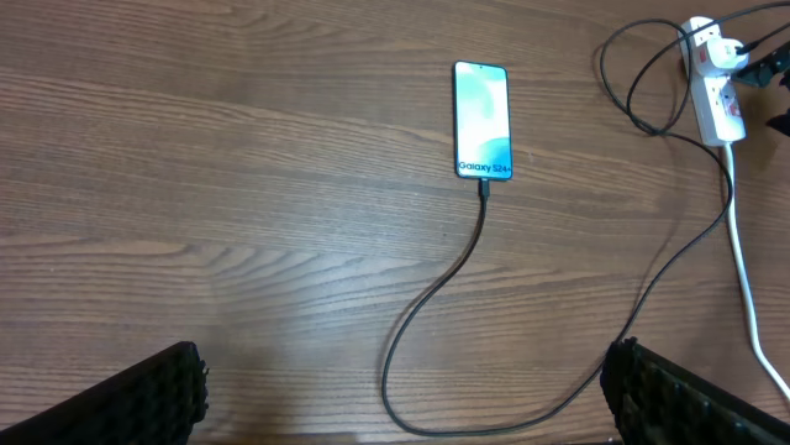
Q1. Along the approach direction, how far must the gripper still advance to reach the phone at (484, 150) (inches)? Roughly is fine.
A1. about 17 inches

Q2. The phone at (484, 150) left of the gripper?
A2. no

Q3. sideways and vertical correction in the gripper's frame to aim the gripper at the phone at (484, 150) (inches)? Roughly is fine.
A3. 4 inches right and 3 inches down

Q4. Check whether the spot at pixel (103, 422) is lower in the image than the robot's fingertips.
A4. yes

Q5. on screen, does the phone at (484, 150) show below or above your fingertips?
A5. above

